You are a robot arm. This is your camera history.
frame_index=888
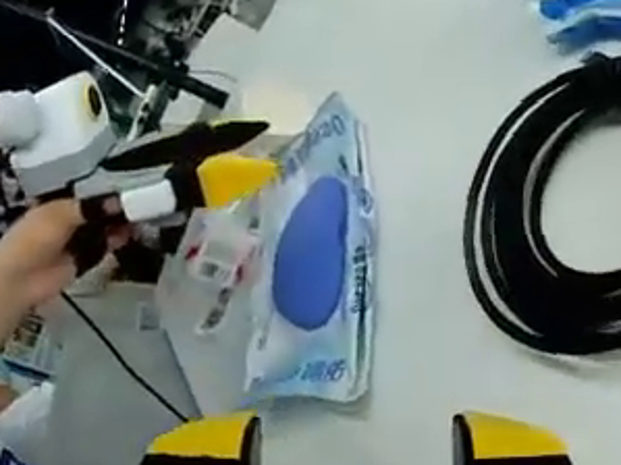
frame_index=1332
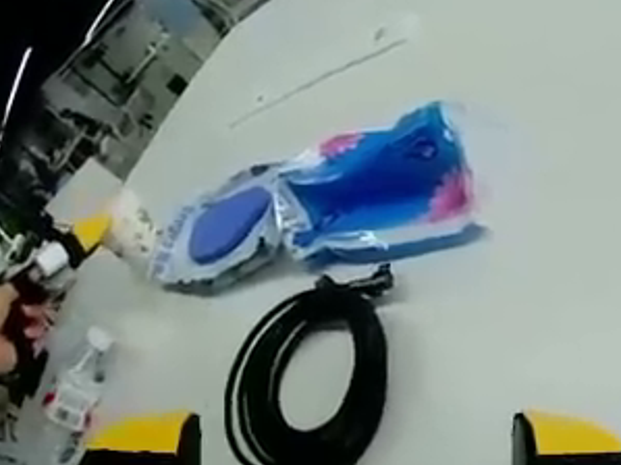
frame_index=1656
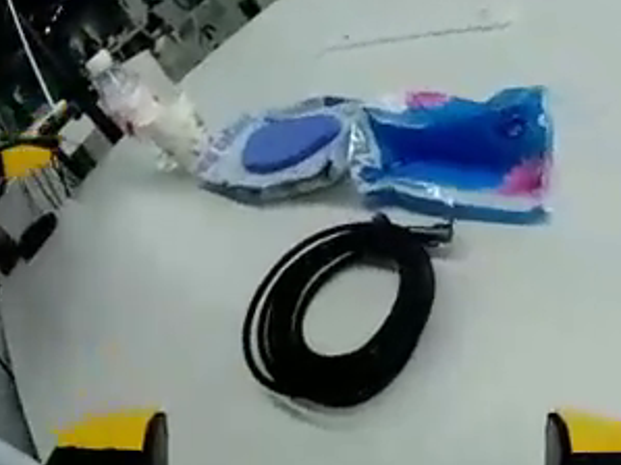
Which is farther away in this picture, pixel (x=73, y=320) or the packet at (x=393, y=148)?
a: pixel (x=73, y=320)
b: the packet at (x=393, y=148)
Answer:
a
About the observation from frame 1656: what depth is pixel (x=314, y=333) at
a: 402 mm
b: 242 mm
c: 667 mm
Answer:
b
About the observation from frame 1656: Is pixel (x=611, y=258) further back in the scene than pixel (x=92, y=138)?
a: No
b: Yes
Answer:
a
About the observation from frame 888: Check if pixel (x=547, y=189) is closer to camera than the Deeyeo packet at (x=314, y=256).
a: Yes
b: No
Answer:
a
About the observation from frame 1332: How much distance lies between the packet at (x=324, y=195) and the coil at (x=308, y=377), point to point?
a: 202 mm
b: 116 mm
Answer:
b
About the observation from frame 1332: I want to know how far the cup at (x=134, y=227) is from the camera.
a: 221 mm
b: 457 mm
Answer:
b
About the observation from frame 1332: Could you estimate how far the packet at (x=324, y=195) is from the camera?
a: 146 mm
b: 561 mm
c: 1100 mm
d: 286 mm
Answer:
d
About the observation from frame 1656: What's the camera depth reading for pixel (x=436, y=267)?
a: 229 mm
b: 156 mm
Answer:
a
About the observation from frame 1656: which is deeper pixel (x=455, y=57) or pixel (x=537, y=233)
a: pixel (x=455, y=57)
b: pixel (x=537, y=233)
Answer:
a
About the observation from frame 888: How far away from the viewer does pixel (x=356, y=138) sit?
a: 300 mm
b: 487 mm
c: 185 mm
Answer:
a
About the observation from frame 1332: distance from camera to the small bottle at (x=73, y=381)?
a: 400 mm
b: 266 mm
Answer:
a
